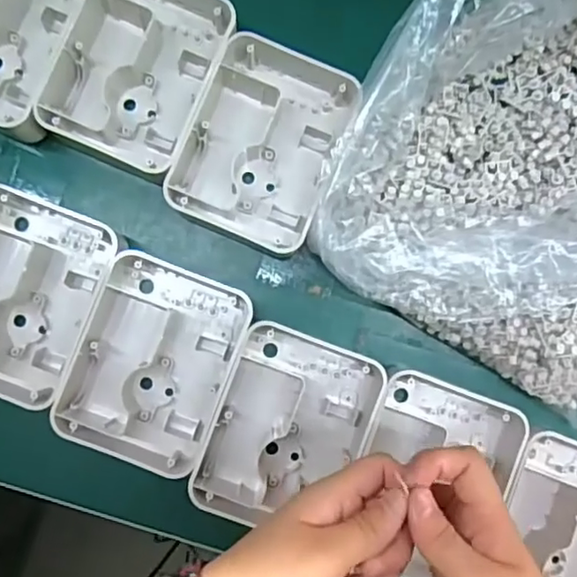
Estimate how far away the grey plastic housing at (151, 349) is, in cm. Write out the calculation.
Endpoints: (189, 271), (115, 457)
Real size ≈ 13.6 cm
Size in pixels = √((189 − 115)² + (457 − 271)²) = 200 px
Focal length ≈ 610 px
Distance = focal length × real size ÷ size in pixels = 610 × 13.6 ÷ 200 = 41.5 cm
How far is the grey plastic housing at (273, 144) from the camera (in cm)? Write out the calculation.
Endpoints: (300, 54), (223, 230)
Real size ≈ 13.3 cm
Size in pixels = √((300 − 223)² + (230 − 54)²) = 192 px
Distance = focal length × real size ÷ size in pixels = 610 × 13.3 ÷ 192 = 42.3 cm
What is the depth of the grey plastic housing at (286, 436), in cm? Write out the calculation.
Endpoints: (322, 340), (251, 526)
Real size ≈ 13.4 cm
Size in pixels = √((322 − 251)² + (526 − 340)²) = 199 px
Distance = focal length × real size ÷ size in pixels = 610 × 13.4 ÷ 199 = 41.1 cm
